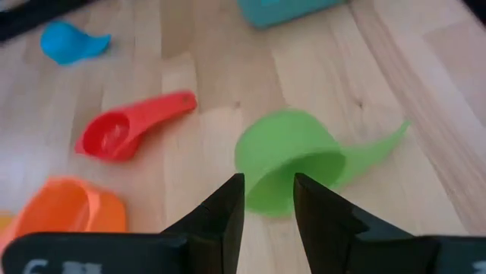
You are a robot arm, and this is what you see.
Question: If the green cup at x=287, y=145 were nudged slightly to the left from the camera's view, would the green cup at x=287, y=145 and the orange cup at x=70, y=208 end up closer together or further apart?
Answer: closer together

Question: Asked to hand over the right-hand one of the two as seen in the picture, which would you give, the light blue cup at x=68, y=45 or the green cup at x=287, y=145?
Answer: the green cup

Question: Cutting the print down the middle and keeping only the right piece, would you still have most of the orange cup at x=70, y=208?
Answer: no

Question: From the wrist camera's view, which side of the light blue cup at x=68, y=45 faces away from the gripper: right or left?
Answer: left

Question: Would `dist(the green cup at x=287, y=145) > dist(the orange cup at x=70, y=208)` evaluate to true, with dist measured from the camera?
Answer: no

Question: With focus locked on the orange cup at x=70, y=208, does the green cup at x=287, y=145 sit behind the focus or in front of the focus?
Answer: in front of the focus

